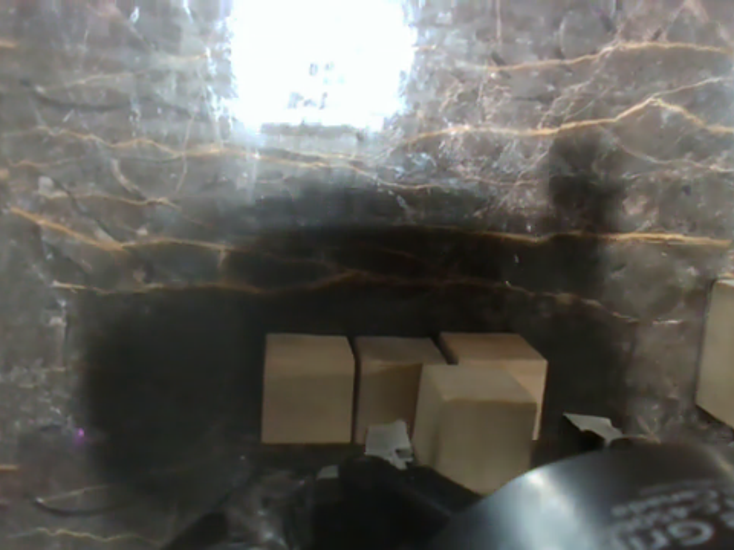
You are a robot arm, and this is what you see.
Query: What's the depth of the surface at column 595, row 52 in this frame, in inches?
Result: 9.5 inches
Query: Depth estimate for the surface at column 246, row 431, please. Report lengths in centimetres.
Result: 25.9 centimetres
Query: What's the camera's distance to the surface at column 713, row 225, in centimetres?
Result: 26.1 centimetres
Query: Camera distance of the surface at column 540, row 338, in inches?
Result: 10.4 inches
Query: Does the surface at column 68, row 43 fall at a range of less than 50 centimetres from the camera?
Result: Yep
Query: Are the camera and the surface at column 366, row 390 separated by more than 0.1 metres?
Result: Yep
